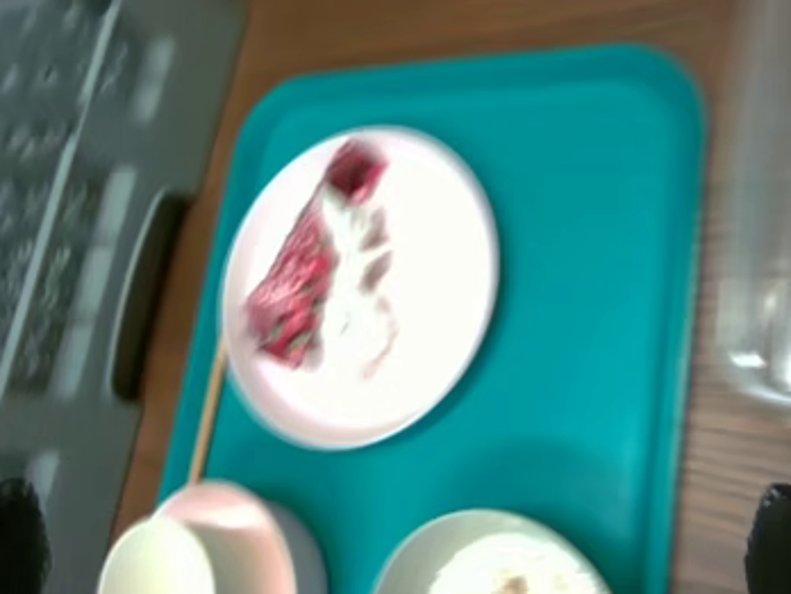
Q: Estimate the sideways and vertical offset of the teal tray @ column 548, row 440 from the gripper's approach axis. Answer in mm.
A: Go 75 mm right and 165 mm down.
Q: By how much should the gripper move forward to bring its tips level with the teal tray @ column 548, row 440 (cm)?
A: 22.3 cm from the fingertips.
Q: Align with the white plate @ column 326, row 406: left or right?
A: That's left.
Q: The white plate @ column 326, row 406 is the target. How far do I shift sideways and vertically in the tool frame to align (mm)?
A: Go 41 mm left and 185 mm down.
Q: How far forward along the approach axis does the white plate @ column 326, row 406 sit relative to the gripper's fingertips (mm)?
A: 277 mm from the fingertips.
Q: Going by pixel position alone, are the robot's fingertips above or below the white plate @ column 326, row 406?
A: In the image, the robot's fingertips are below the white plate @ column 326, row 406.
